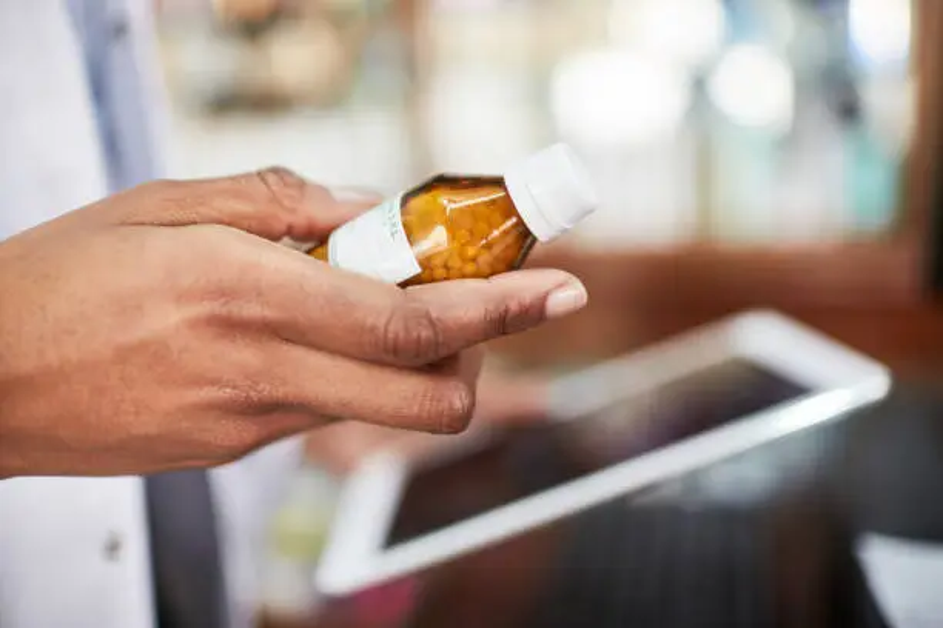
For my lab report, what is the width of the white bottle cap?
Answer:
roughly 2.3 cm
How far back from the lens is the digital tablet?
Answer:
roughly 64.6 cm
How long is the digital tablet please?
Answer:
roughly 21.6 cm
How far off is the white bottle cap from whoever took this picture?
Answer:
roughly 45.8 cm
